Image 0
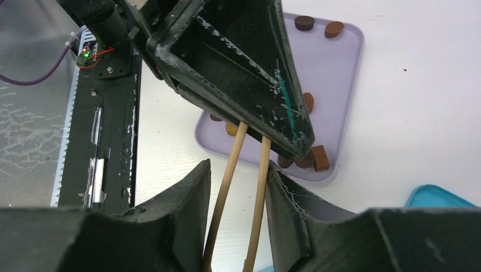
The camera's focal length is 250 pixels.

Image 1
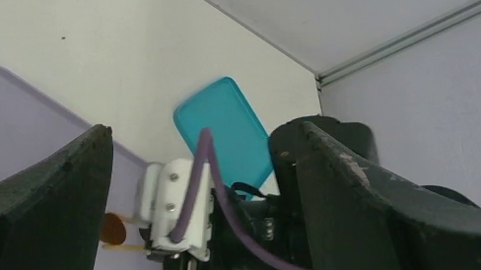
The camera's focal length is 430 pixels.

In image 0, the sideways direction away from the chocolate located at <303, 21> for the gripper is left.
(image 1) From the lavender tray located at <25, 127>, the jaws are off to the right as seen in the photo.
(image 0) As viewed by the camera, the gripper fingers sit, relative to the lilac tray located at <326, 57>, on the left.
